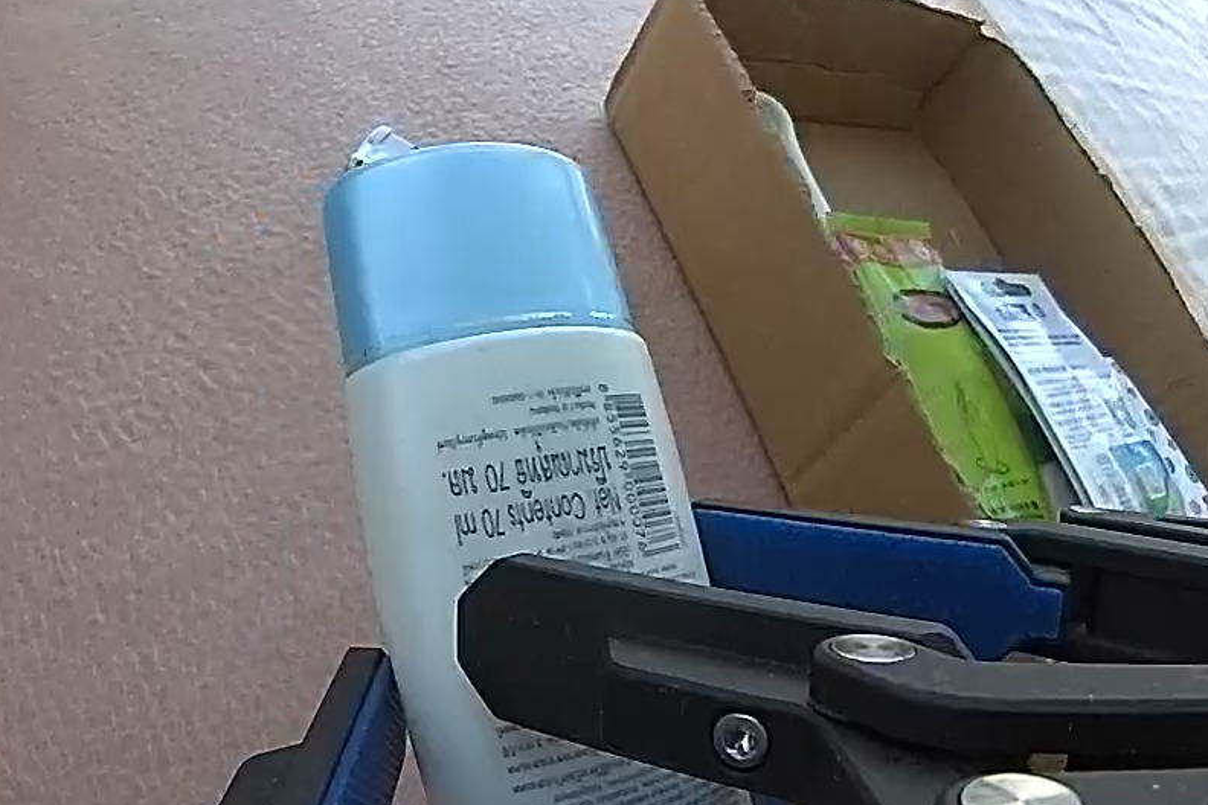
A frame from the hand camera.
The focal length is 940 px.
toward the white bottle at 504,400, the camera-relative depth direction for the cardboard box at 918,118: closer
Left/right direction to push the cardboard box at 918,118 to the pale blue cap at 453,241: left.
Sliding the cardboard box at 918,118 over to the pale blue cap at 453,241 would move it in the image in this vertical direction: down.
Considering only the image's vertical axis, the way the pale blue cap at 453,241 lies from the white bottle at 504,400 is up.
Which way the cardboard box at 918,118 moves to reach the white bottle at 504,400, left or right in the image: left.
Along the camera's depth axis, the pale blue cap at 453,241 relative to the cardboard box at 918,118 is closer.
